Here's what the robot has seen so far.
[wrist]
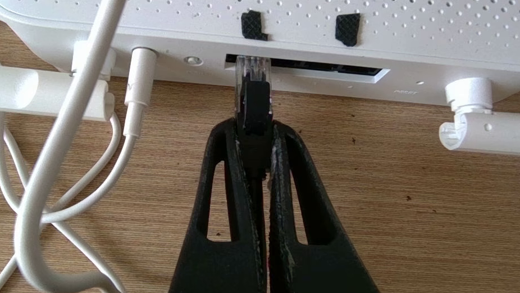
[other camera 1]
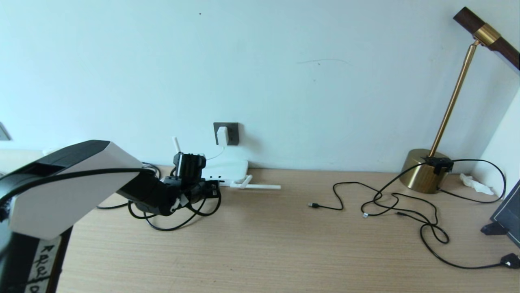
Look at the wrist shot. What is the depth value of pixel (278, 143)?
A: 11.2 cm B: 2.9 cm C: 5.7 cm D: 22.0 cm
A

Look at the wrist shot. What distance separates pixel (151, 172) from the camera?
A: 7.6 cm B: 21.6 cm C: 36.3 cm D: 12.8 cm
D

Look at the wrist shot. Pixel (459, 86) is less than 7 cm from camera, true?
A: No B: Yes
A

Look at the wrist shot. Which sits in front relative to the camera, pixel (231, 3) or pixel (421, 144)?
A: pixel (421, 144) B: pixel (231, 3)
B

